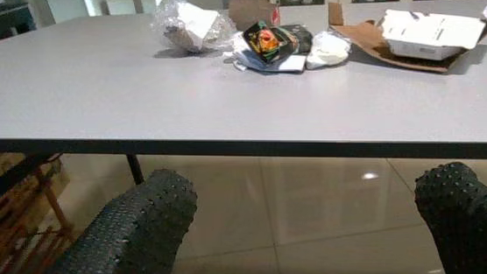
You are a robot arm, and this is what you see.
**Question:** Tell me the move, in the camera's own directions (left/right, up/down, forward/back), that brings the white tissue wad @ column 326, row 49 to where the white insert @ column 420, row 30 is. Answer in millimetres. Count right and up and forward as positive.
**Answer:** [108, 17, -18]

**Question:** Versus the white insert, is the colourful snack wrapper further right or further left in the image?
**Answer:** left

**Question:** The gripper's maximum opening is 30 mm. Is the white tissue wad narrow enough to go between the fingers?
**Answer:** No.

